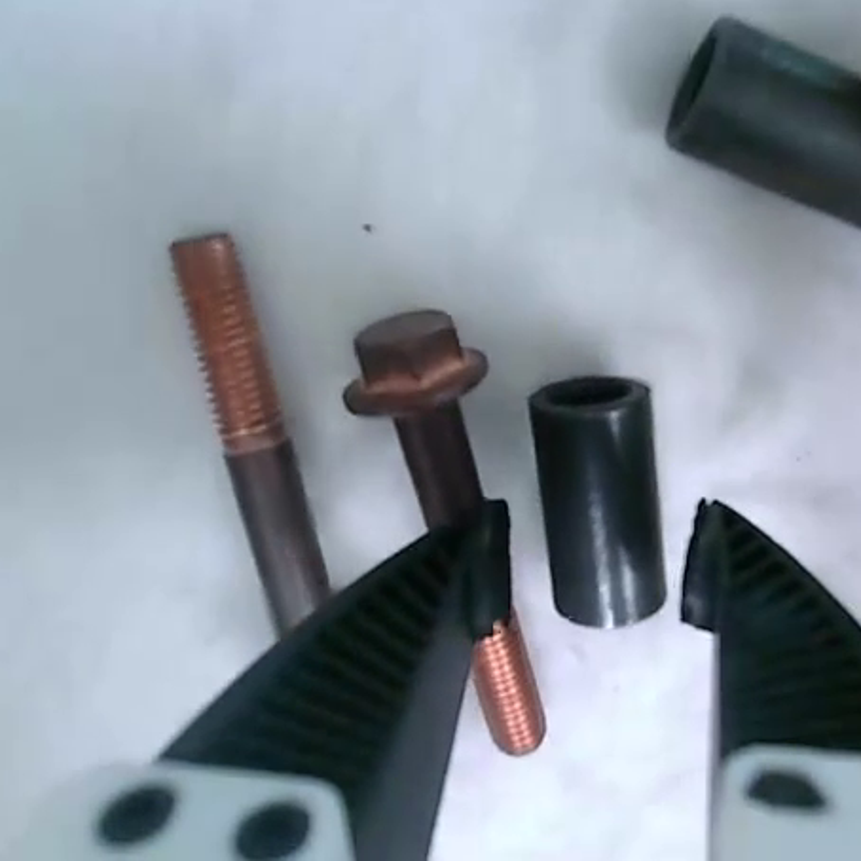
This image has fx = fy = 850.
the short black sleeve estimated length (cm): 4
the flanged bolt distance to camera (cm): 12
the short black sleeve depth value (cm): 12
